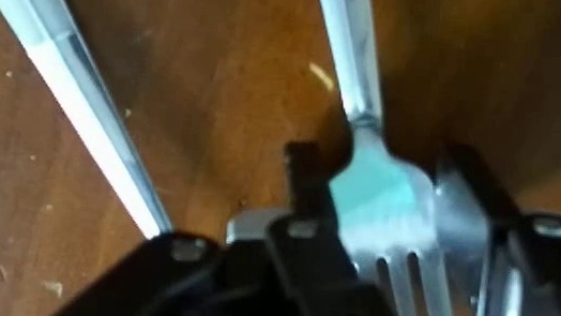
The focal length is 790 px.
Query: How far away from the viewer does the spoon seen at (36, 11) sit? Measure in centimeters. No need to be exact.
Result: 16
Query: How far is point (319, 154) from me, looking through this camera? Measure in centimeters. No need to be exact.
Result: 16
Query: the depth at point (255, 282)? Measure in centimeters. No need to be exact.
Result: 12
Query: Compute the norm of the vector from the spoon seen at (36, 11) to point (279, 28). Measure in centimeters. No need to be exact.
Result: 5
Query: What's the distance to point (279, 28) from the camera position? Measure in centimeters. No need to be exact.
Result: 17
Query: Estimate the camera's range to point (424, 191). Measure in centimeters. No need to be exact.
Result: 17
